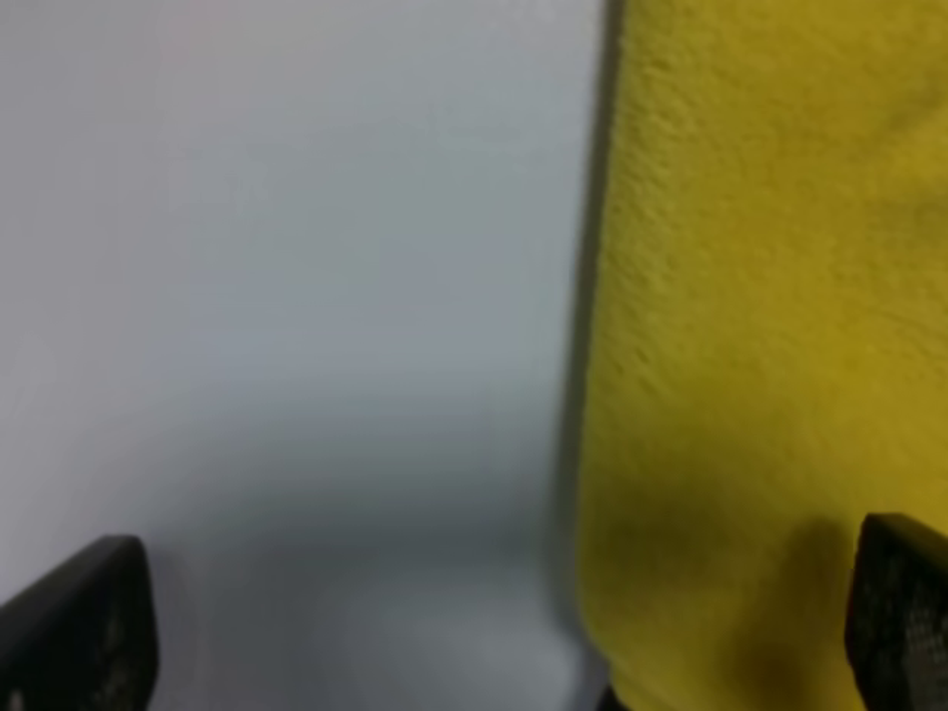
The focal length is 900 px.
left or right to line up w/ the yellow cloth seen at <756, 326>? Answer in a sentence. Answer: Relative to my fingers, the yellow cloth seen at <756, 326> is on my right.
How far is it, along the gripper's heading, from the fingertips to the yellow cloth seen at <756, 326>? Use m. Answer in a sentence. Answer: The forward offset of the yellow cloth seen at <756, 326> from the gripper's fingertips along the approach axis is 0.02 meters.
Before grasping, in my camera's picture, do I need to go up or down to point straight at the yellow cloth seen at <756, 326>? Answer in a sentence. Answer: In the wrist camera frame, the gripper points at the yellow cloth seen at <756, 326> by going up.
